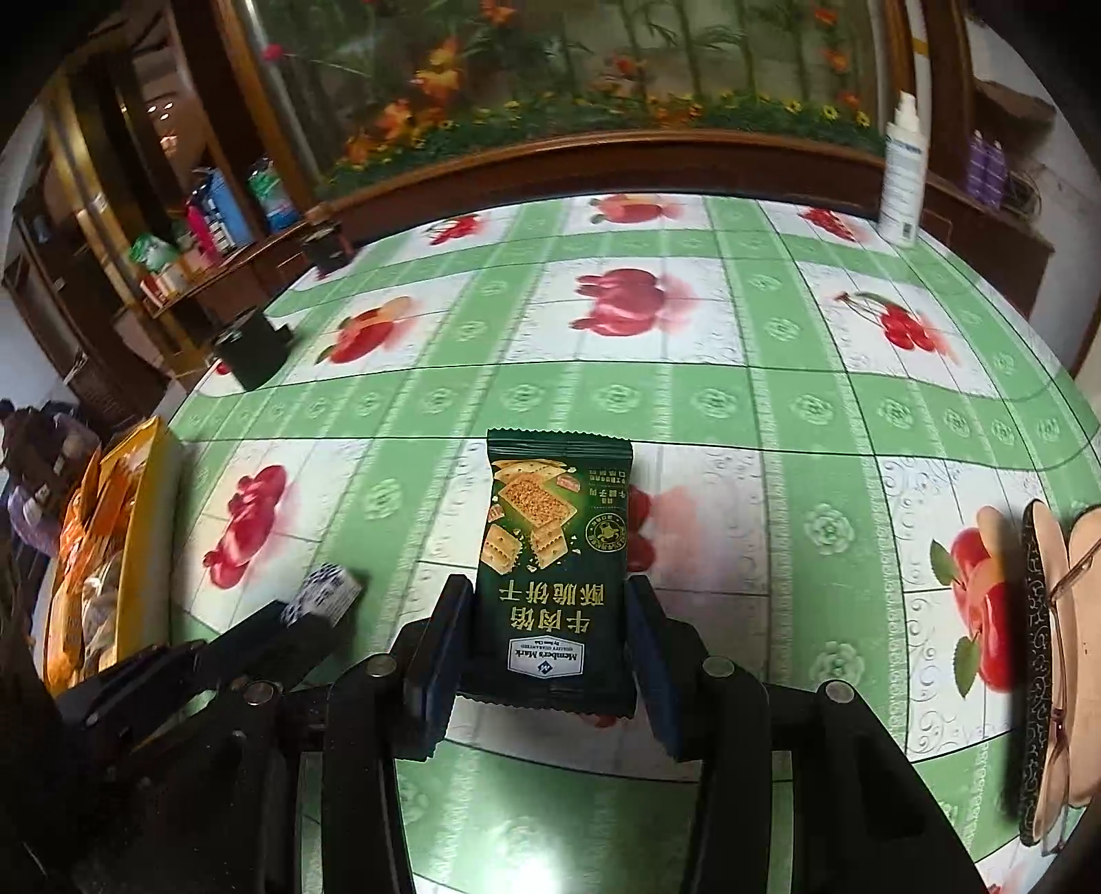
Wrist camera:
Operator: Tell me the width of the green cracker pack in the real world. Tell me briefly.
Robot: Close to 4.3 centimeters.
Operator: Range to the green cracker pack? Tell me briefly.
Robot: 12.4 centimeters, roughly.
